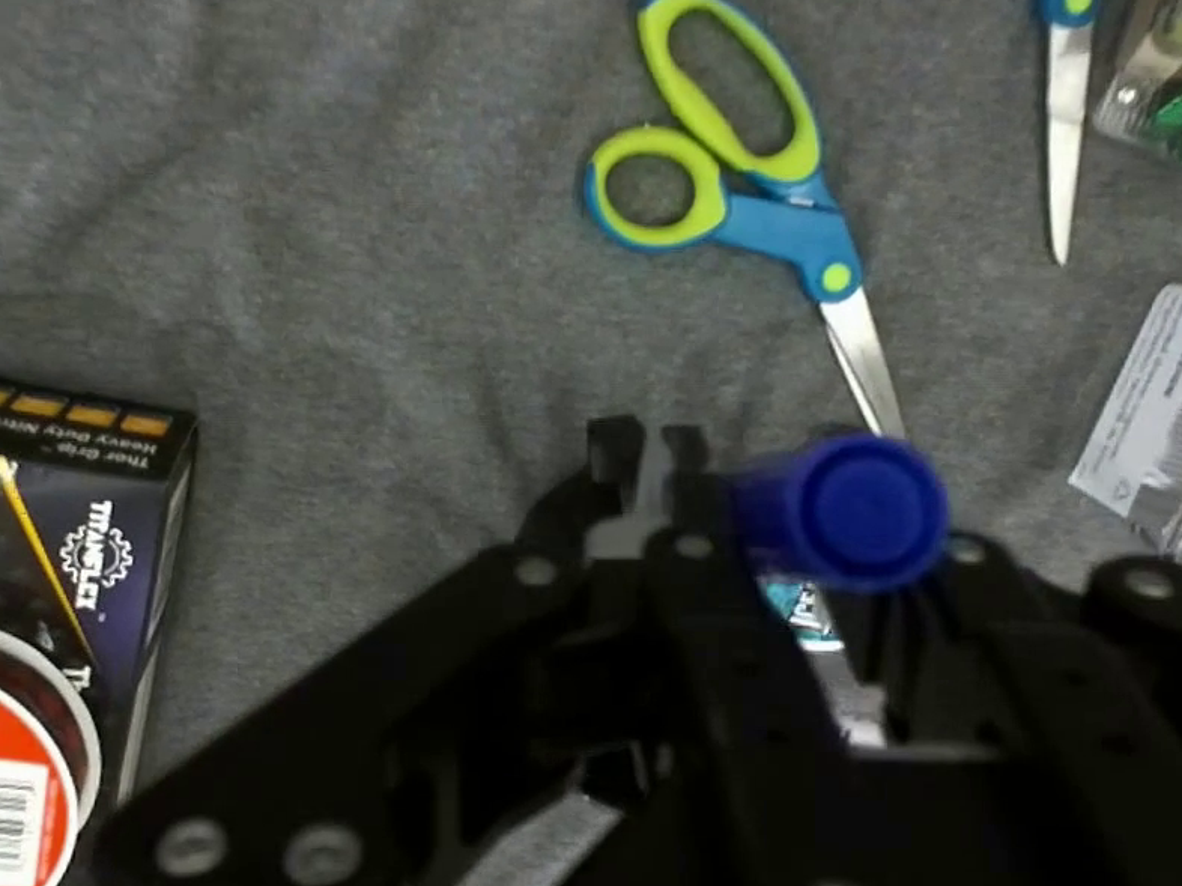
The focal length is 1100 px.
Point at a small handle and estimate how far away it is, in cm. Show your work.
Location: (778, 170)
Endpoints: (678, 119), (781, 54)
Span in the image = sqrt((781 - 678)^2 + (119 - 54)^2) = 122 px
True span: about 4.1 cm
Depth = focal length * true span / span in the image = 1100 * 4.1 / 122 = 37.0 cm
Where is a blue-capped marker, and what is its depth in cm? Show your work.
Location: (845, 501)
Endpoints: (735, 529), (947, 504)
Span in the image = sqrt((947 - 735)^2 + (529 - 504)^2) = 213 px
True span: about 2.5 cm
Depth = focal length * true span / span in the image = 1100 * 2.5 / 213 = 12.9 cm
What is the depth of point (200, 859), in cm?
8.0
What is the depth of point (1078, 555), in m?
0.463
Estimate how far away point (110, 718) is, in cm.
35.8
